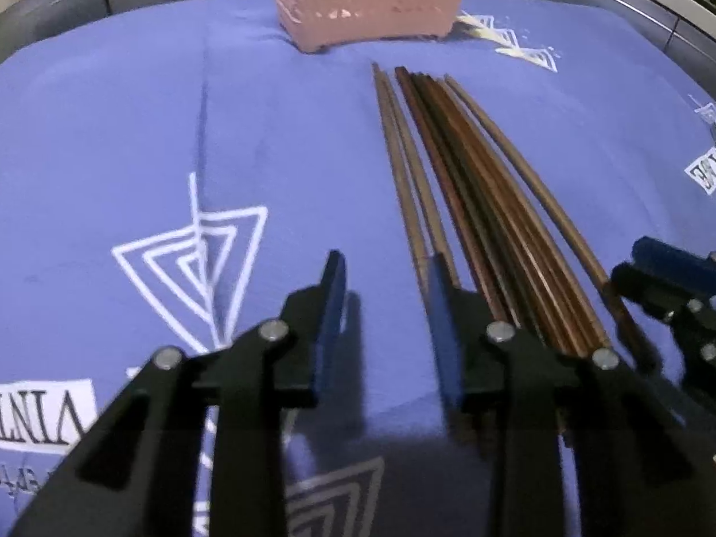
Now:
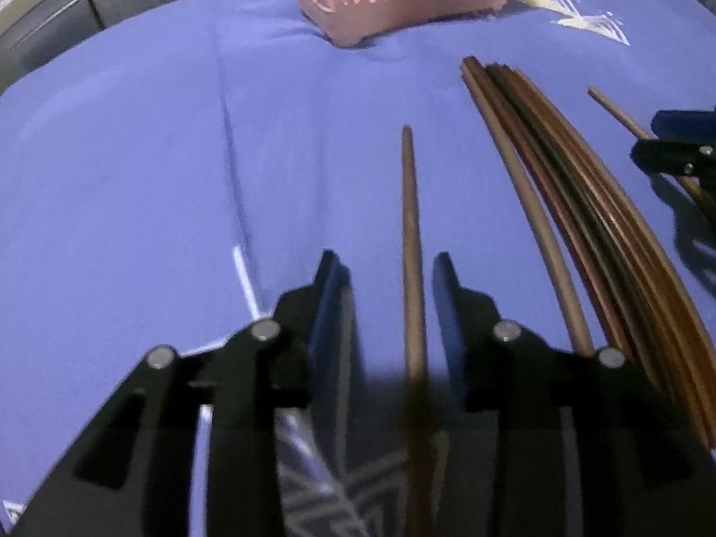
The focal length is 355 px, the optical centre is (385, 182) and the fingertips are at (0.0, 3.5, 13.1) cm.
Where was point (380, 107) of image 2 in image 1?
[324, 102]
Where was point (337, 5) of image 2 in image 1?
[304, 18]
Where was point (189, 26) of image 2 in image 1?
[185, 24]
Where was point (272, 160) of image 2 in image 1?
[233, 142]
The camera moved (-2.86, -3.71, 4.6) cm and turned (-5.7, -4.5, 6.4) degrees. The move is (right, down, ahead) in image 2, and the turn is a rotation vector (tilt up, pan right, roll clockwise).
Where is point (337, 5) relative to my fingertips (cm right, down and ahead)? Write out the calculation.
Match in image 1: (304, 18)
Lens distortion: too large to triangulate
Depth ≈ 18.8 cm
Right of the camera ≈ -2.8 cm
Down from the camera ≈ -10.3 cm
From the fingertips = (right, down, depth) - fingertips = (-2.8, -10.3, 18.8) - (0.0, 3.5, 13.1) = (-2.8, -13.8, 5.7) cm
Is that point where the fingertips would close? no
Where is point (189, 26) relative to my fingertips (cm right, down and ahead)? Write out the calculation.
Match in image 1: (185, 24)
Lens distortion: too large to triangulate
Depth ≈ 24.8 cm
Right of the camera ≈ -16.8 cm
Down from the camera ≈ -13.3 cm
From the fingertips = (right, down, depth) - fingertips = (-16.8, -13.3, 24.8) - (0.0, 3.5, 13.1) = (-16.8, -16.8, 11.7) cm
Is that point where the fingertips would close? no
